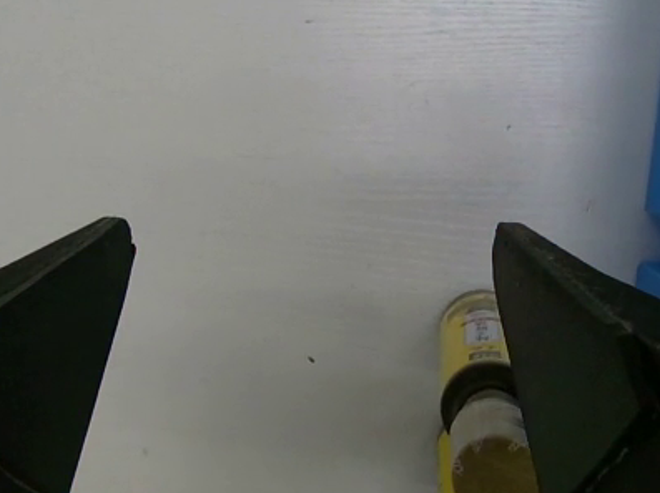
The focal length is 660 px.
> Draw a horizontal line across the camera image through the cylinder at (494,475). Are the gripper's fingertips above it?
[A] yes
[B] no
A
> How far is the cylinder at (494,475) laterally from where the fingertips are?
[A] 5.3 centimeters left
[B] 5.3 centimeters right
B
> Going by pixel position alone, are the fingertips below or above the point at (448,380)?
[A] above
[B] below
A
